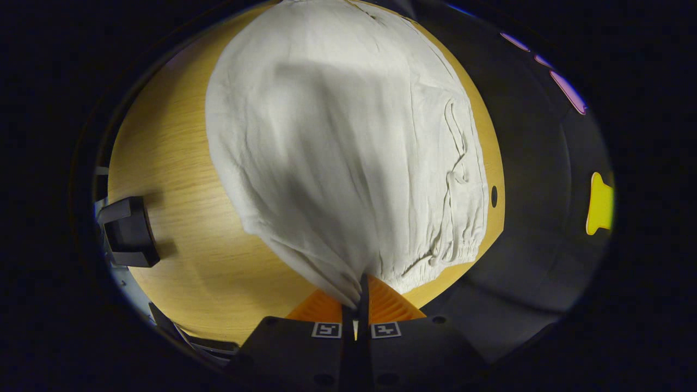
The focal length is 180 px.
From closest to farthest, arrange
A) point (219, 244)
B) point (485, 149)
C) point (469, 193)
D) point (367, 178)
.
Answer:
point (219, 244) < point (367, 178) < point (469, 193) < point (485, 149)

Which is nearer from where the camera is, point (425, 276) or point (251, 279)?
point (251, 279)

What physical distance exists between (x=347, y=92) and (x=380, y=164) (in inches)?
3.31

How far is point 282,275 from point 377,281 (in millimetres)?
76

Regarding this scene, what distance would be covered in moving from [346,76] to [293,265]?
0.648 ft

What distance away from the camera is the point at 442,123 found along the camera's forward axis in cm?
19.7

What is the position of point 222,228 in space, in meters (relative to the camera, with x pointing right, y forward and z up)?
(-0.094, 0.102, -0.024)

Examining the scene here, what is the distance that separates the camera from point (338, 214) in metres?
0.134

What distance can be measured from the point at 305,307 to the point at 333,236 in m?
0.065

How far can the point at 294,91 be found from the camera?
11.3 cm

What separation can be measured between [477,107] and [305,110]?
0.420 m

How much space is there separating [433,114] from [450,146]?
0.183 feet

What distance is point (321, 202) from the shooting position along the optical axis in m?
0.128

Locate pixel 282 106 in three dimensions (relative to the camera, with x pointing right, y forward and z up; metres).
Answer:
(-0.052, 0.111, 0.083)

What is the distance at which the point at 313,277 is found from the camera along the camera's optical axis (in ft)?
0.384

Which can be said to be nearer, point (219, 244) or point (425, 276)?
point (219, 244)

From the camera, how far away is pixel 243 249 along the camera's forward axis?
109 mm

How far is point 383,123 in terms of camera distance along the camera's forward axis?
15.0cm

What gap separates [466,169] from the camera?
0.718 ft

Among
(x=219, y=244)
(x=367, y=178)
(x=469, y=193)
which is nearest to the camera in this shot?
(x=219, y=244)

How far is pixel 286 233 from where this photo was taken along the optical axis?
115 millimetres

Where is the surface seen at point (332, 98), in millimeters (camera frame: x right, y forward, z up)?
(-15, 128, 101)

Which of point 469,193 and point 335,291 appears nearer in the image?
point 335,291
